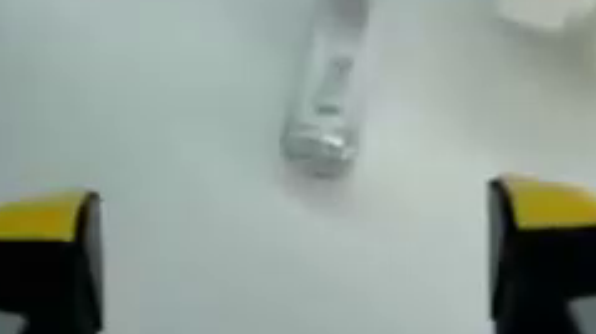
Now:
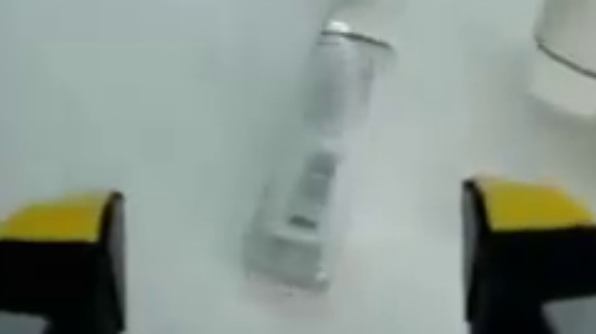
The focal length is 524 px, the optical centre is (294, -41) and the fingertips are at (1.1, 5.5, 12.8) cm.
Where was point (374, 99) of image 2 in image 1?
[375, 33]
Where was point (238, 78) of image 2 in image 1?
[257, 30]
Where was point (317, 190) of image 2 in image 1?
[337, 86]
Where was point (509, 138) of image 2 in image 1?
[491, 57]
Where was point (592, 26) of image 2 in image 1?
out of view
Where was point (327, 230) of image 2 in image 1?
[349, 117]
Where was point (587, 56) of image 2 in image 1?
out of view
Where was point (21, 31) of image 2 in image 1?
[63, 15]
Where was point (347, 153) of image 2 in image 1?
[358, 62]
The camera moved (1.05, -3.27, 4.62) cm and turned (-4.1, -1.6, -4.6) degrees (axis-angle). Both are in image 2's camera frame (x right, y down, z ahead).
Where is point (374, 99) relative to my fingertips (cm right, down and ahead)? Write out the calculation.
In image 1: (375, 33)
Lens distortion: small
Corrected for the turn = (375, 33) rotated by (4.1, 1.6, 4.6) degrees = (385, 2)
Shift in y = 2 - 99 = -97 px
Pixels from centre = 2 - (-41) = 43 px
Depth = (focal length × move down - pixels from centre × move ahead) / shift = (524 × (-3.27) - 43 × 4.62) / (-97) = (-1713.48 - 198.66) / (-97) = -1912.14 / (-97) = 19.7 cm
Right of the camera ≈ 3.1 cm
Down from the camera ≈ 5.4 cm
Offset = (right, down, depth) - fingertips = (3.1, 5.4, 19.7) - (1.1, 5.5, 12.8) = (2.0, -0.1, 6.9) cm
Is that point where the fingertips would close? no
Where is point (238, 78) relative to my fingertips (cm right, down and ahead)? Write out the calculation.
In image 1: (257, 30)
Lens distortion: small
Corrected for the turn = (257, 30) rotated by (4.1, 1.6, 4.6) degrees = (268, -11)
Shift in y = -11 - 78 = -89 px
Pixels from centre = -11 - (-41) = 30 px
Depth = (focal length × move down - pixels from centre × move ahead) / shift = (524 × (-3.27) - 30 × 4.62) / (-89) = (-1713.48 - 138.6) / (-89) = -1852.08 / (-89) = 20.8 cm
Right of the camera = (x - centre x) × depth / focal length = (238 - 294) × 20.8 / 524 = -2.2 cm
Down from the camera = (y - centre y) × depth / focal length = (78 - (-41)) × 20.8 / 524 = 4.7 cm
Offset = (right, down, depth) - fingertips = (-2.2, 4.7, 20.8) - (1.1, 5.5, 12.8) = (-3.3, -0.8, 8.0) cm
Is that point where the fingertips would close? no
